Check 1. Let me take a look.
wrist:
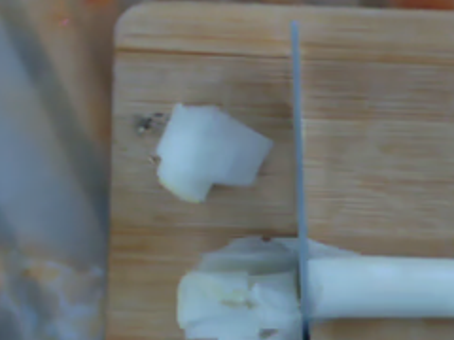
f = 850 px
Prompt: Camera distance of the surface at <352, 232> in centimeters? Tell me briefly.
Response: Depth: 29.4 cm.

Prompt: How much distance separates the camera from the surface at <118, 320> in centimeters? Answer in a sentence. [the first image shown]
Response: It's 30.7 cm away.

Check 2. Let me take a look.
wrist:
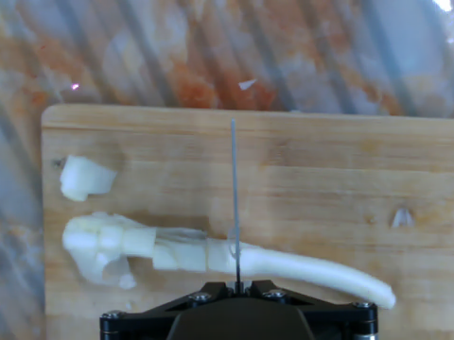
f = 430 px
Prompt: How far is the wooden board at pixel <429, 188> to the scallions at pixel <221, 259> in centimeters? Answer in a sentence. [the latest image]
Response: That's roughly 15.9 cm.

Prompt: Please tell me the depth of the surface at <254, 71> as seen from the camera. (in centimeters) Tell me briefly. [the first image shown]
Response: Looks like 29.4 cm.

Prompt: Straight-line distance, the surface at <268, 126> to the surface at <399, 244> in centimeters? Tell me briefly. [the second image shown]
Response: Somewhere around 13.0 cm.

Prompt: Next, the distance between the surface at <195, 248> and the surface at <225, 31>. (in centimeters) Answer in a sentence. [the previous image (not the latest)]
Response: I'd say 7.6 cm.

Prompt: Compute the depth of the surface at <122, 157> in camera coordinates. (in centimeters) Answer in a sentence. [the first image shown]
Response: The depth is 30.3 cm.

